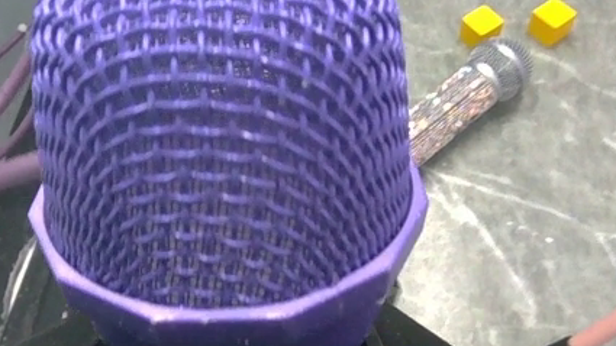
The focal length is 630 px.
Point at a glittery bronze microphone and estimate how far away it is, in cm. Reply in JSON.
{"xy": [487, 81], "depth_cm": 48.1}
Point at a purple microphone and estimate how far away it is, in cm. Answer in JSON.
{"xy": [226, 214], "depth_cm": 6.4}
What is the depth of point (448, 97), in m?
0.477
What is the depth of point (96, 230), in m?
0.068
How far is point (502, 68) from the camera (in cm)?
48.1
